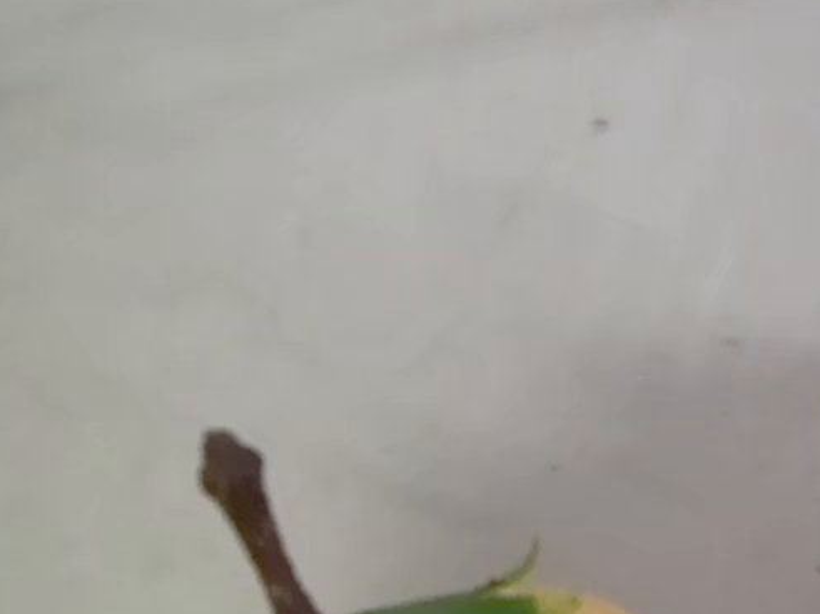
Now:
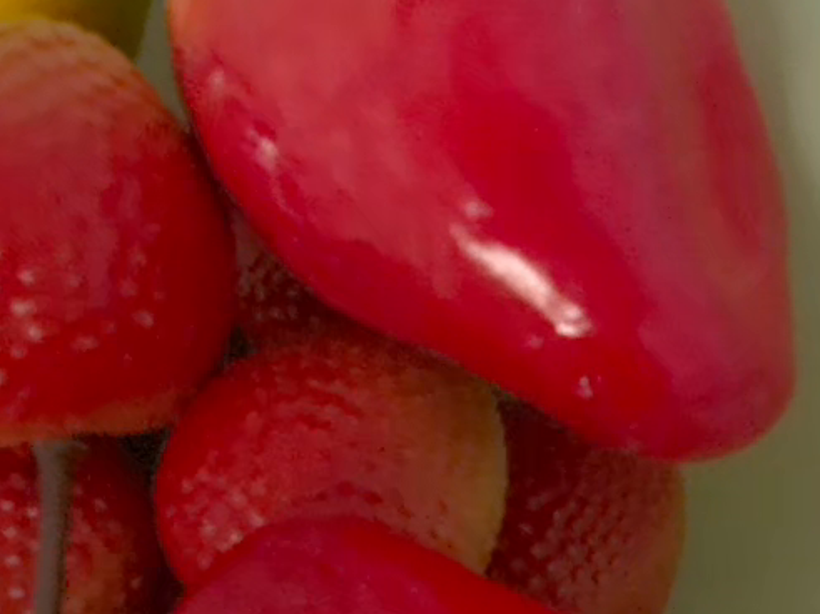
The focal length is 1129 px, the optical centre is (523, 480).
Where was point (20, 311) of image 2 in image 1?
out of view
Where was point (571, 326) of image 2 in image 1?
moved
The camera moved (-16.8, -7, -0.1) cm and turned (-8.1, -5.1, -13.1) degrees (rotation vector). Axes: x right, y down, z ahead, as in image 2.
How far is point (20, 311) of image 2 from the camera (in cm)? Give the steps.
Same point in image 1: out of view, so can't triangulate
Estimated depth ≈ 10.0 cm
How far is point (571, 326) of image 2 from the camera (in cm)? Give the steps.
Same point in image 1: it moved, so can't triangulate
Estimated depth ≈ 9.7 cm
